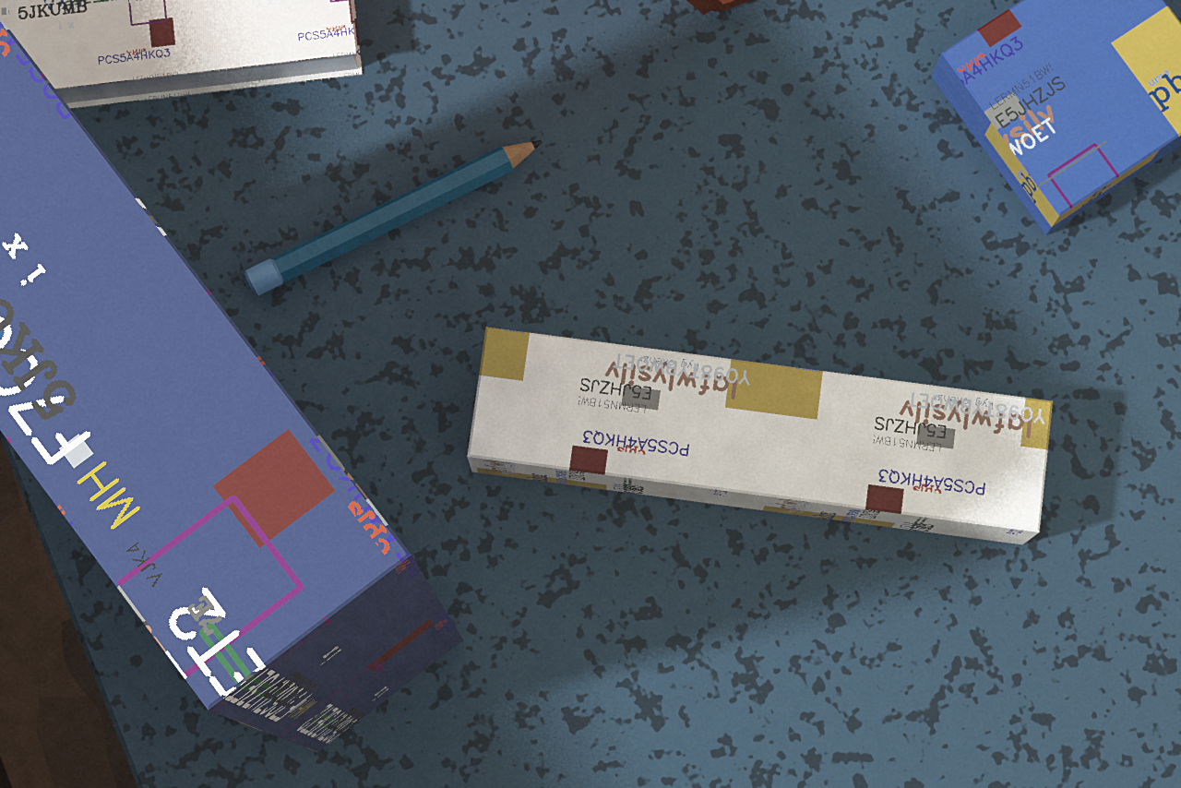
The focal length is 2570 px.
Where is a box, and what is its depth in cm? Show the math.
Position in the image: (760, 436)
Edges: (475, 399), (1044, 473)
Size in pixels = √((1044 − 475)² + (473 − 399)²) = 574 px
True size ≈ 19.2 cm
Depth = focal length × true size / size in pixels = 2570 × 19.2 / 574 = 86.0 cm
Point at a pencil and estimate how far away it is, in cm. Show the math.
Position in the image: (387, 217)
Edges: (249, 284), (539, 141)
Size in pixels = √((539 − 249)² + (284 − 141)²) = 323 px
True size ≈ 11.4 cm
Depth = focal length × true size / size in pixels = 2570 × 11.4 / 323 = 90.7 cm
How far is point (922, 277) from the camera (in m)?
0.909
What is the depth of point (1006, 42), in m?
0.894
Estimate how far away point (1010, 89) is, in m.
0.891
